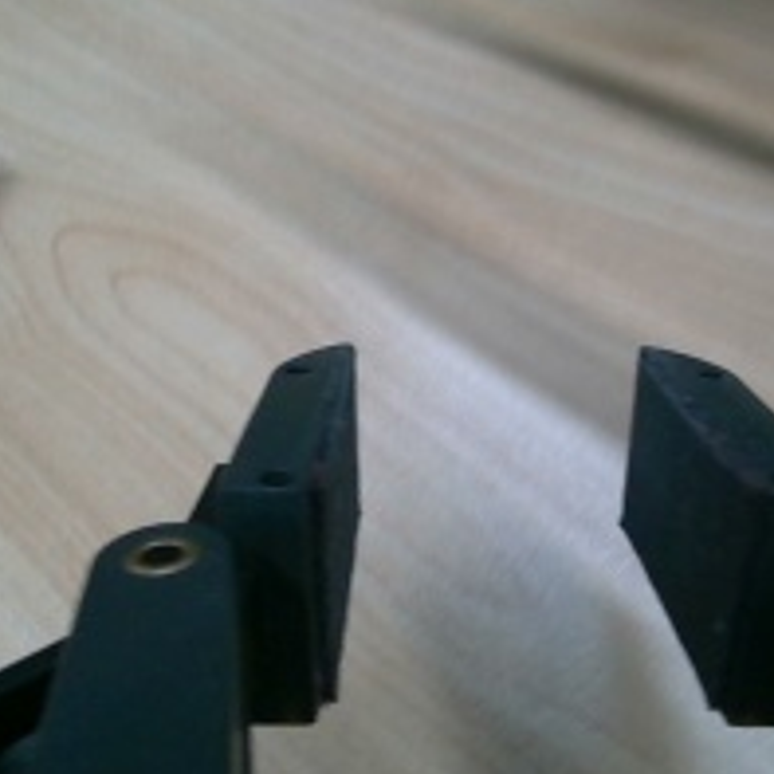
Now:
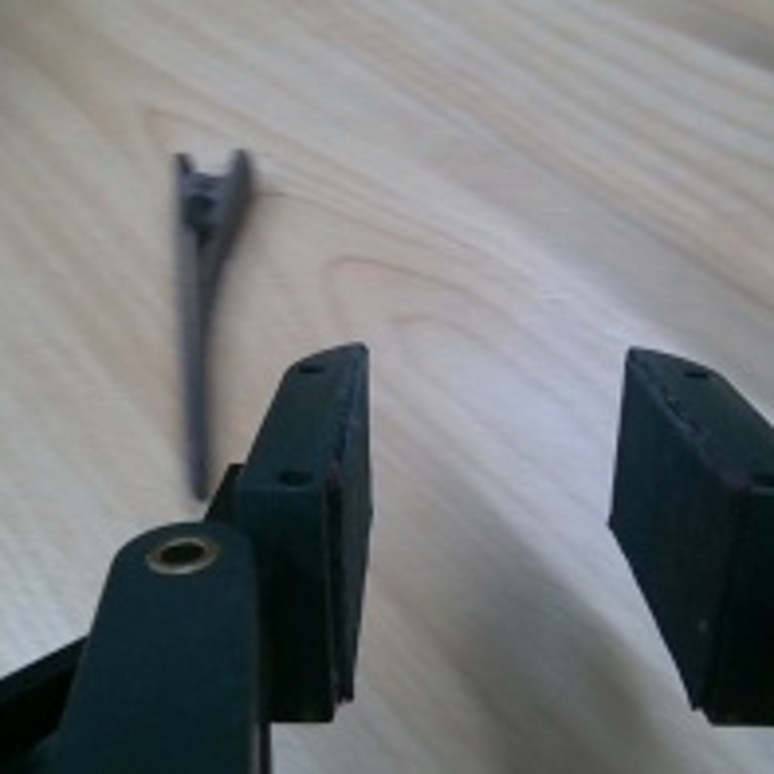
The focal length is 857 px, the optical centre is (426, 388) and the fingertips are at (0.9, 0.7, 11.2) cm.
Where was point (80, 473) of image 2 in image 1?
out of view
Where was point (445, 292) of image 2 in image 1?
[164, 250]
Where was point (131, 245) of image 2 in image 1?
out of view
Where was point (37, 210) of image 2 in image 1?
out of view
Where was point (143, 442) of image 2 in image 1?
out of view
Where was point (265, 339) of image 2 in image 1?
out of view
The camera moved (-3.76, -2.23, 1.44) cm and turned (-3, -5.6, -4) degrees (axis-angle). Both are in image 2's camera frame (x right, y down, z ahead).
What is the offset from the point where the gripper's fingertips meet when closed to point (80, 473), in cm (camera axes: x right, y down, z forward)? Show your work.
Match in image 1: out of view, so can't triangulate
Depth by eye ≈ 14.9 cm
Right of the camera = (x - centre x) × depth / focal length = (80 - 426) × 14.9 / 857 = -6.0 cm
Down from the camera = (y - centre y) × depth / focal length = (473 - 388) × 14.9 / 857 = 1.5 cm
From the fingertips = (right, down, depth) - fingertips = (-6.0, 1.5, 14.9) - (0.9, 0.7, 11.2) = (-6.9, 0.8, 3.7) cm
Between the fingers? no
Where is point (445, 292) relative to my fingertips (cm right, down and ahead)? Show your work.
Match in image 1: (164, 250)
Lens distortion: small
With the camera's turn undone = (164, 250) rotated by (3, 5.6, 4) degrees = (263, 193)
Parallax in x = 263 - 445 = -182 px
Pixels from centre = 263 - 426 = -163 px
Depth = (focal length × move right - pixels from centre × move ahead) / parallax = (857 × (-3.76) - (-163) × 1.44) / (-182) = (-3222.32 - (-234.72)) / (-182) = -2987.6 / (-182) = 16.4 cm
Right of the camera = (x - centre x) × depth / focal length = (445 - 426) × 16.4 / 857 = 0.4 cm
Down from the camera = (y - centre y) × depth / focal length = (292 - 388) × 16.4 / 857 = -1.8 cm
From the fingertips = (right, down, depth) - fingertips = (0.4, -1.8, 16.4) - (0.9, 0.7, 11.2) = (-0.5, -2.5, 5.2) cm
Between the fingers? no
